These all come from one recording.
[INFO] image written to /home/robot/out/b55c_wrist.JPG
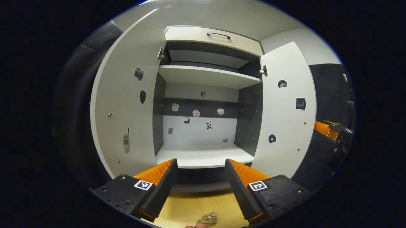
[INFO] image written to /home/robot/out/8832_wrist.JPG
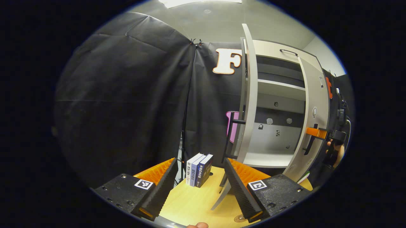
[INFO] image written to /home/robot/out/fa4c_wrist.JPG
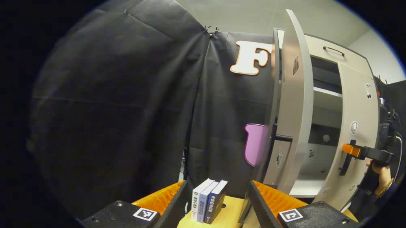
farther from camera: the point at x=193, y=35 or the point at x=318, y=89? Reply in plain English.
That would be the point at x=193, y=35.

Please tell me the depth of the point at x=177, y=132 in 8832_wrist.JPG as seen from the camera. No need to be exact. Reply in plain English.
Depth: 691 millimeters.

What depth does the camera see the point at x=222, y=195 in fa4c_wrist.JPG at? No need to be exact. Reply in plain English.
Looks like 496 millimeters.

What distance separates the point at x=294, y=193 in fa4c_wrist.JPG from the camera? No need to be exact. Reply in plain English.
The camera is 286 millimeters from the point at x=294, y=193 in fa4c_wrist.JPG.

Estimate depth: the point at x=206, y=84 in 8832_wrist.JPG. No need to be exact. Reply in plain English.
That's 757 millimeters.

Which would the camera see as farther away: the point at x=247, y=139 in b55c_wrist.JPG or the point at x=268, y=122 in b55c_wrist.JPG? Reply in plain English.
The point at x=247, y=139 in b55c_wrist.JPG is deeper.

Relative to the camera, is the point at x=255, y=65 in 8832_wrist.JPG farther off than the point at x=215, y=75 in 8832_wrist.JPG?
No

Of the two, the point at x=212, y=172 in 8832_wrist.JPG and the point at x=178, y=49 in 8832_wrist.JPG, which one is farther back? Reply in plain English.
The point at x=212, y=172 in 8832_wrist.JPG is further away.

